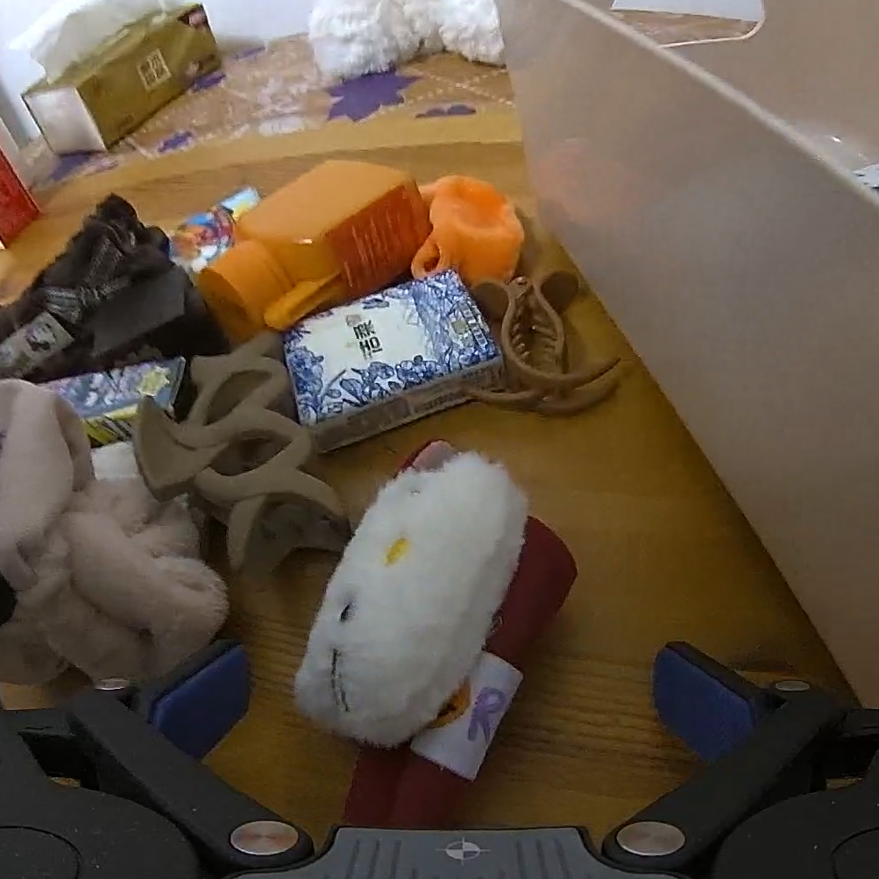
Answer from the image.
1. I need the width of the blue-and-white box at (380, 361). A rough figure will do.
around 0.06 metres
2. Work out how far the orange plastic toy at (478, 234) is from the camera's viewpoint. A rough figure will do.
around 0.22 metres
